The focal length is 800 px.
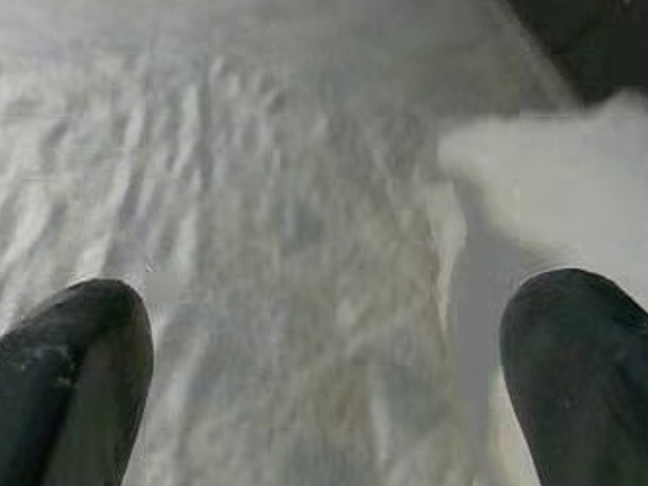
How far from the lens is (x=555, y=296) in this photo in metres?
0.099

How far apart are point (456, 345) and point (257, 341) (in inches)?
6.24

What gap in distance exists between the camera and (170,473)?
47.6 centimetres

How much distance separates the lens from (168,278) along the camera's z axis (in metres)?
0.619

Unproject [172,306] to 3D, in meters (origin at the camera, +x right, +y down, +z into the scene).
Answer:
(-0.115, 0.048, 0.595)

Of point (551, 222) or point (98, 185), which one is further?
point (98, 185)

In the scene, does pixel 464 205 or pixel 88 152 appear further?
pixel 88 152

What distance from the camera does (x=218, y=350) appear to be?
570 mm

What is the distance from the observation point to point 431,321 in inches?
26.16

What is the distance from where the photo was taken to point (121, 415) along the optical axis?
0.089 m

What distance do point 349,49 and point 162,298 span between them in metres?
0.579

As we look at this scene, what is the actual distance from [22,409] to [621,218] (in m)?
0.527

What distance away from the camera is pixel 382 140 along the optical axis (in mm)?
885

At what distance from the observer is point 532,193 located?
0.604 meters

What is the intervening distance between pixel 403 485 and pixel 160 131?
0.438 meters

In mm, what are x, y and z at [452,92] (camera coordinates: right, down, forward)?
(163, -191, 1033)

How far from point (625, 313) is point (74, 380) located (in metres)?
0.058

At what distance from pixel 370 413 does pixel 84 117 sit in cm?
42.4

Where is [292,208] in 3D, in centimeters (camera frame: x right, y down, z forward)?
(-2.9, -3.1, 74.1)

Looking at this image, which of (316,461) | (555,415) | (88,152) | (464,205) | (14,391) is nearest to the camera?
(14,391)

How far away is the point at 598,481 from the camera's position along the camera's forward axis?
0.257 feet

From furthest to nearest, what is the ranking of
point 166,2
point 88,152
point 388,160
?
1. point 166,2
2. point 388,160
3. point 88,152

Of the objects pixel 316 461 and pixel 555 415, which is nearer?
pixel 555 415
